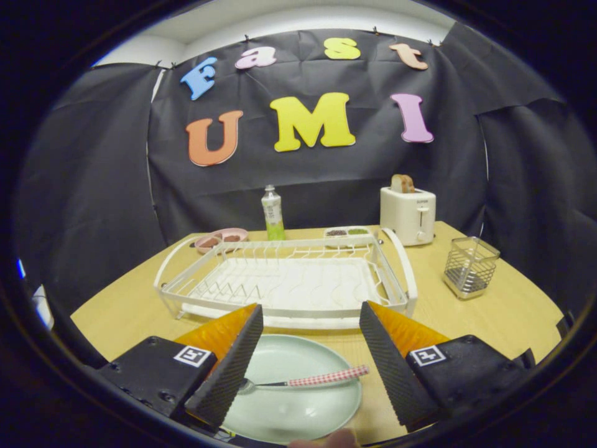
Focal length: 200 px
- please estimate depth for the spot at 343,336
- That's 23.4 centimetres.
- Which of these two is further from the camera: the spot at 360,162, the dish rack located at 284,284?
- The spot at 360,162, by depth.
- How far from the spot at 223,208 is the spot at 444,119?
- That's roughly 115.3 centimetres.
